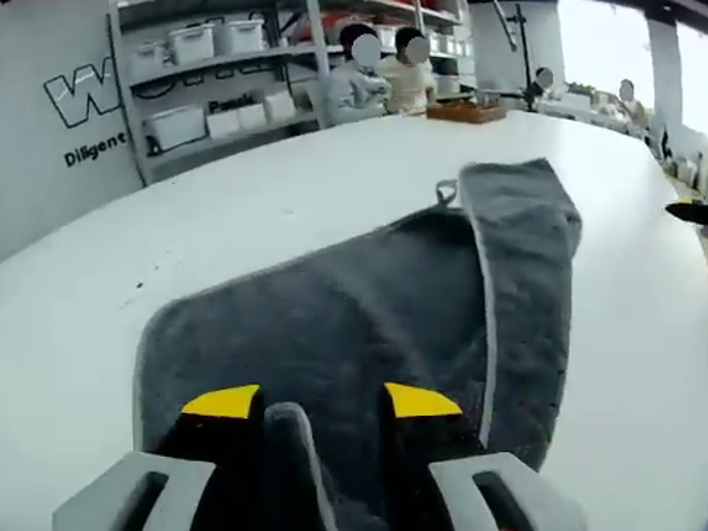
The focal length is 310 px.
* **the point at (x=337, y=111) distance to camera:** 148.5 centimeters
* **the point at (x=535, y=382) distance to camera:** 15.0 centimeters
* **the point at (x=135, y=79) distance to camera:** 123.3 centimeters
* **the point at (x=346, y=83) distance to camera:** 142.6 centimeters
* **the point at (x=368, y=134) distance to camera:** 90.4 centimeters
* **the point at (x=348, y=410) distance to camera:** 16.9 centimeters
